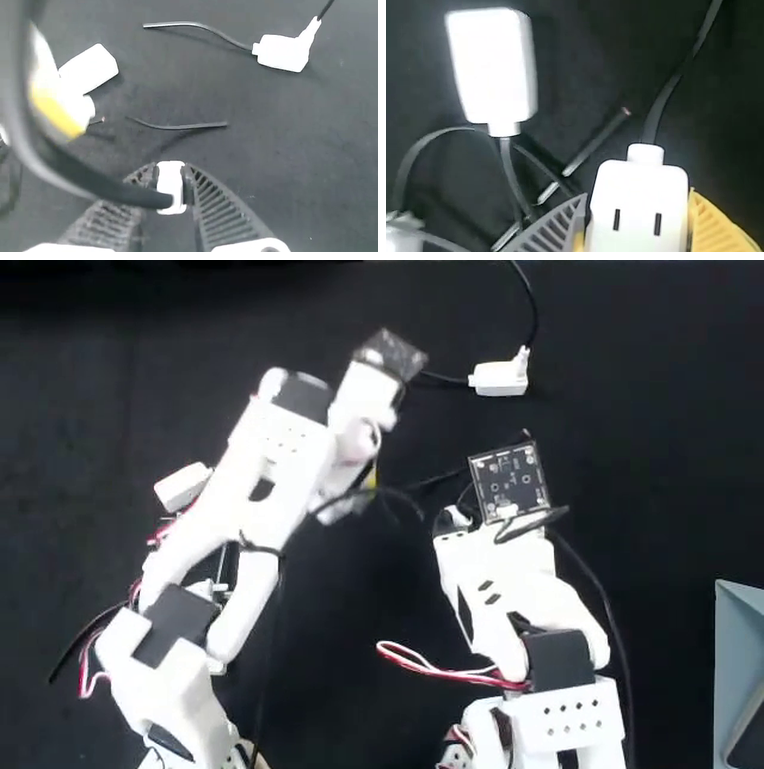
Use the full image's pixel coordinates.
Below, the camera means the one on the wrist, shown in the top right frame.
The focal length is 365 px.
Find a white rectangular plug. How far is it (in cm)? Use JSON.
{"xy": [493, 64], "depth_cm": 15.2}
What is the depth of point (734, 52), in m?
0.167
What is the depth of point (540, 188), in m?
0.189
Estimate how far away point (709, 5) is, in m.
0.162
